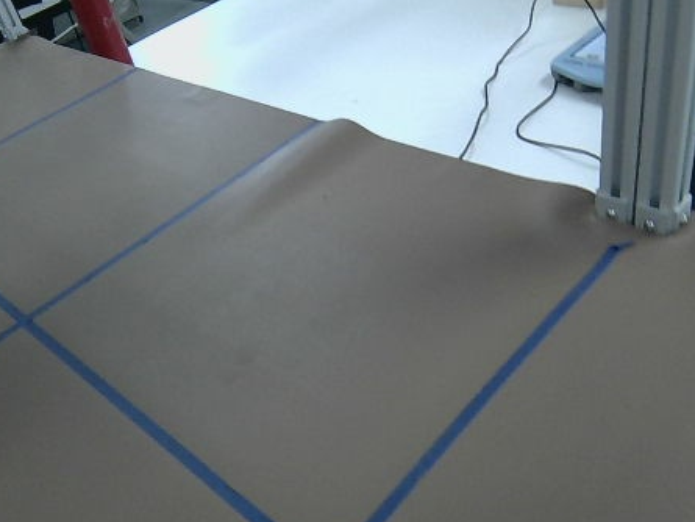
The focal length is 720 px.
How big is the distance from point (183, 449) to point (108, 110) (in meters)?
0.64

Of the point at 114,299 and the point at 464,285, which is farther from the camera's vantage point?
the point at 114,299

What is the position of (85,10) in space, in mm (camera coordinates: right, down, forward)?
(-455, -434, 1258)

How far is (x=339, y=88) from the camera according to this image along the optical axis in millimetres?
1159

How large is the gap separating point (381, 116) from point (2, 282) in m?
0.57

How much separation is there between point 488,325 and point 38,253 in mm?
476

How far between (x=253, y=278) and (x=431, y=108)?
0.51 meters

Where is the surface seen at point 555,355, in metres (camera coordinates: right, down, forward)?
(0.146, 0.067, 0.510)

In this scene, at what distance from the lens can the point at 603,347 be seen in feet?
1.67

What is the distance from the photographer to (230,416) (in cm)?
52.1

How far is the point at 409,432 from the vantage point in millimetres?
482

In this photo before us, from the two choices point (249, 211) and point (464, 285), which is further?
point (249, 211)

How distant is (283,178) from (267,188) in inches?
0.86

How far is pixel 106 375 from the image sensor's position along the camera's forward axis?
581 mm

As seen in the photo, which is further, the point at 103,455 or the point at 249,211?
the point at 249,211

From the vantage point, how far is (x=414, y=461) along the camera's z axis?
462mm

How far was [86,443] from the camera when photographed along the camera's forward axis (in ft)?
1.73

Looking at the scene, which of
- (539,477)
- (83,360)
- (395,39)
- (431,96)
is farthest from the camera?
(395,39)

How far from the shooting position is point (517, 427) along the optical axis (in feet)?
1.54

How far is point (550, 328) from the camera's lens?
53.0cm

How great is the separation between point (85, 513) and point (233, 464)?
0.10 m

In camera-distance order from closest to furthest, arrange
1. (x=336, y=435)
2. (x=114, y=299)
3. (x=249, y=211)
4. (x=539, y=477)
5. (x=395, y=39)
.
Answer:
(x=539, y=477), (x=336, y=435), (x=114, y=299), (x=249, y=211), (x=395, y=39)

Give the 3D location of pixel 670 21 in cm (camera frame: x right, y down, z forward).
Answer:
(21.3, -15.8, 48.4)
